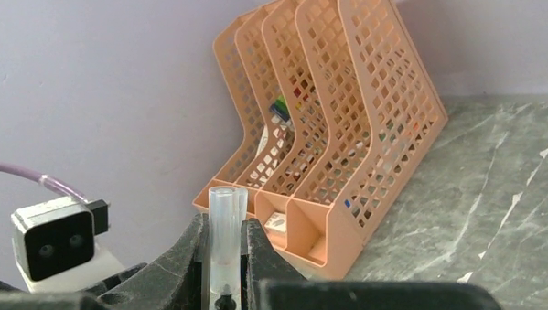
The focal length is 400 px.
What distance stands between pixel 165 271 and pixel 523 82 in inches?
25.46

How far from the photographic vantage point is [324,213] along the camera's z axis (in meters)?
0.538

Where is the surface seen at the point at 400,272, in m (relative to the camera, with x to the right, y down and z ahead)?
(0.153, 0.144, 0.487)

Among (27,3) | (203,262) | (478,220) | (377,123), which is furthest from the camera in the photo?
(27,3)

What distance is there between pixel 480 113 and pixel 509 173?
13.5cm

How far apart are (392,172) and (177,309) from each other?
0.543 meters

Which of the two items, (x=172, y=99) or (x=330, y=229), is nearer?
(x=330, y=229)

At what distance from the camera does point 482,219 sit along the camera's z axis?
478 millimetres

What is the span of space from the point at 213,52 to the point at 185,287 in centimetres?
76.8

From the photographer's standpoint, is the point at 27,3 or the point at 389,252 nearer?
the point at 389,252

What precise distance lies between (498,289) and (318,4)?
42.5 cm

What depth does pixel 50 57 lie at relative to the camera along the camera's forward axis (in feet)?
2.107

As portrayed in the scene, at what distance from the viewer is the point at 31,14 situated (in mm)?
622

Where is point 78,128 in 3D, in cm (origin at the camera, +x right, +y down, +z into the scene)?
(-34.4, -4.7, 67.4)

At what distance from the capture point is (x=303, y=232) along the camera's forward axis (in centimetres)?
58.3

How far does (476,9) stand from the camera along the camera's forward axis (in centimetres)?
56.3

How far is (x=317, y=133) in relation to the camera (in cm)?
72.1

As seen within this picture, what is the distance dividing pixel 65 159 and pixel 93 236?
1.602 ft

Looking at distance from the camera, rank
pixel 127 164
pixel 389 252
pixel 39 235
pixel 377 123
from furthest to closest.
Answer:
pixel 127 164, pixel 377 123, pixel 389 252, pixel 39 235

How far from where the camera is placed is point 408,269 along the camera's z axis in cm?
48.5

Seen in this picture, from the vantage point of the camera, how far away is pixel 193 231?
4.87 inches

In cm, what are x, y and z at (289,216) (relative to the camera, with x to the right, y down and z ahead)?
(2.1, 8.8, 57.0)

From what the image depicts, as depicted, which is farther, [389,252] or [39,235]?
[389,252]
